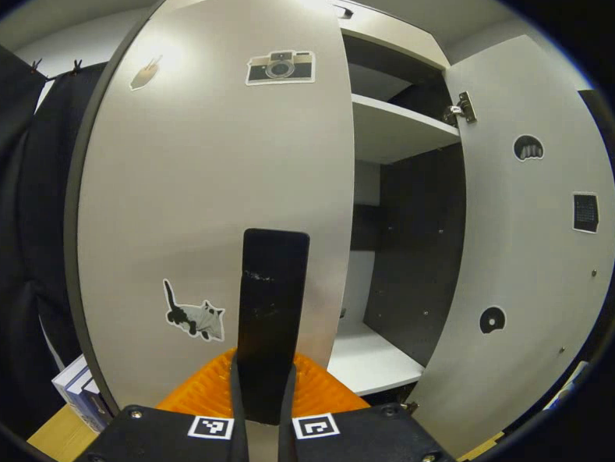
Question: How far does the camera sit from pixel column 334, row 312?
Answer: 0.157 metres

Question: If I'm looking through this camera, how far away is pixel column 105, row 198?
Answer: 0.126 metres

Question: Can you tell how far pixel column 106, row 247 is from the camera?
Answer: 0.125 metres

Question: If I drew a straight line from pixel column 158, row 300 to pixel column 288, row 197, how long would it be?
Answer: 0.114 metres

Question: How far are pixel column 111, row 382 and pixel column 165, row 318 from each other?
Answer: 0.099 metres

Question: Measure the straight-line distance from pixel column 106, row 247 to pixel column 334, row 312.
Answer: 0.161 metres

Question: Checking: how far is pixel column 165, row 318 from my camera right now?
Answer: 0.138 metres

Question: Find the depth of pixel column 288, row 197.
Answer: 0.153 metres

